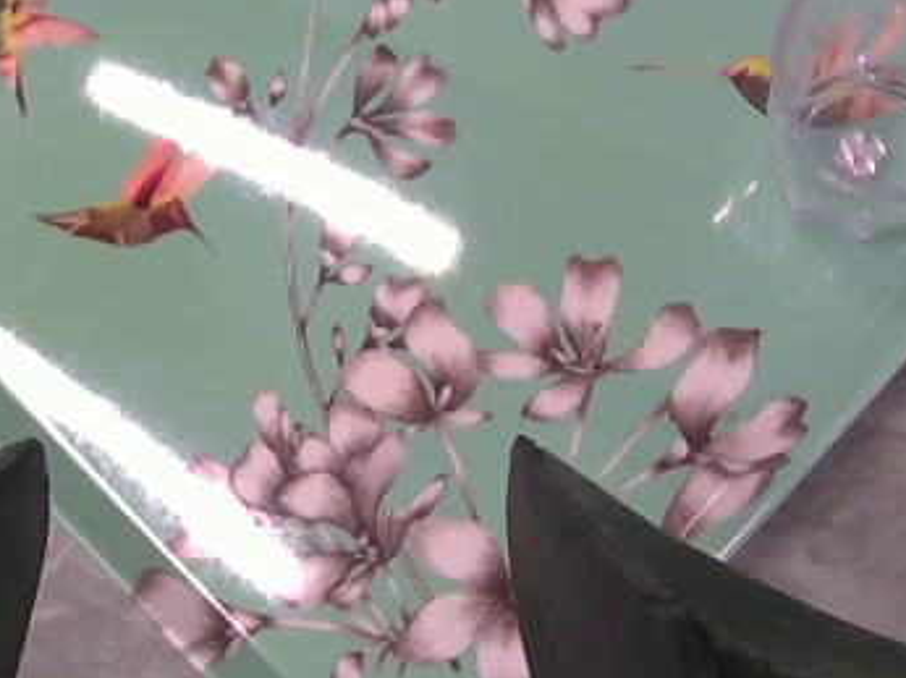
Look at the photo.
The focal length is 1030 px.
Lateral offset direction of the mint-green blossom-printed tray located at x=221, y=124 relative to the TCP: left or right?
Answer:
left
